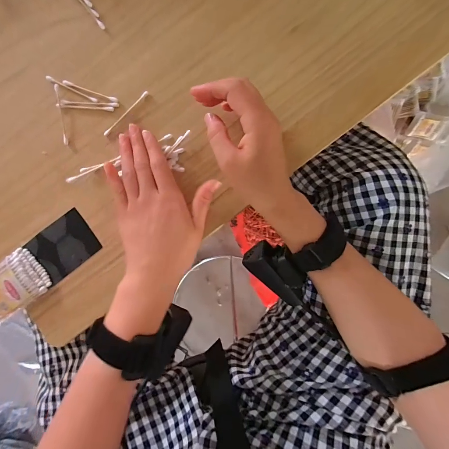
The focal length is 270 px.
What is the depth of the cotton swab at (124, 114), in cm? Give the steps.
Edges: (148, 92), (104, 136)
True span ≈ 7.3 cm
Span in the image = √((148 - 104)² + (136 - 92)²) = 62 px
Depth = focal length × true span / span in the image = 270 × 7.3 / 62 = 31.8 cm
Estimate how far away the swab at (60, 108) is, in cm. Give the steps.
Edges: (57, 81), (68, 145)
True span ≈ 7.8 cm
Span in the image = √((68 - 57)² + (145 - 81)²) = 65 px
Depth = focal length × true span / span in the image = 270 × 7.8 / 65 = 32.4 cm
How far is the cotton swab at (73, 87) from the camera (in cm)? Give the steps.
Edges: (45, 79), (97, 99)
True span ≈ 6.7 cm
Span in the image = √((97 - 45)² + (99 - 79)²) = 56 px
Depth = focal length × true span / span in the image = 270 × 6.7 / 56 = 32.3 cm
